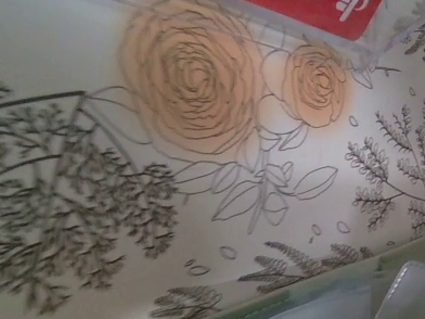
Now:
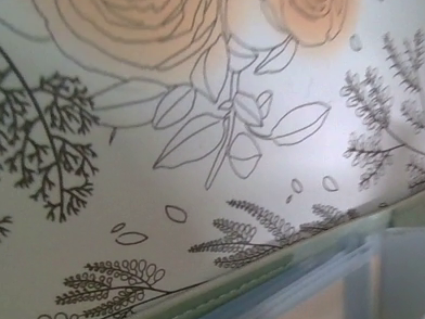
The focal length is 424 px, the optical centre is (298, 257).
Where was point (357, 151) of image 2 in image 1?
[363, 200]
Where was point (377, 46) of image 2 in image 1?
[371, 121]
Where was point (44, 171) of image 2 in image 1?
[144, 225]
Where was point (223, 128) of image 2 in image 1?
[259, 190]
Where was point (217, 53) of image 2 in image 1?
[252, 139]
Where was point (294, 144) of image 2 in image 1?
[312, 198]
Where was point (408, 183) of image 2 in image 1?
[411, 225]
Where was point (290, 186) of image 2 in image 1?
[311, 230]
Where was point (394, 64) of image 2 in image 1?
[386, 132]
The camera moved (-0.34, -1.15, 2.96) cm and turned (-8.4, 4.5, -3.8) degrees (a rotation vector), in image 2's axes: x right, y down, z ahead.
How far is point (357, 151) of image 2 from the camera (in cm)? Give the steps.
Same point in image 1: (363, 200)
Lens distortion: small
Corrected for the turn = (363, 200) rotated by (8.4, -4.5, 3.8) degrees = (336, 139)
Disparity in x = 336 - 357 = -21 px
Pixels from centre = 336 - 298 = 38 px
Depth = (focal length × move right - pixels from centre × move ahead) / disparity = (424 × (-0.34) - 38 × 2.96) / (-21) = (-144.16 - 112.48) / (-21) = -256.64 / (-21) = 12.2 cm
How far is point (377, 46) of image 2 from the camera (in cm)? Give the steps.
Same point in image 1: (371, 121)
Lens distortion: small
Corrected for the turn = (371, 121) rotated by (8.4, -4.5, 3.8) degrees = (352, 55)
Disparity in x = 352 - 377 = -25 px
Pixels from centre = 352 - 298 = 54 px
Depth = (focal length × move right - pixels from centre × move ahead) / disparity = (424 × (-0.34) - 54 × 2.96) / (-25) = (-144.16 - 159.84) / (-25) = -304 / (-25) = 12.2 cm
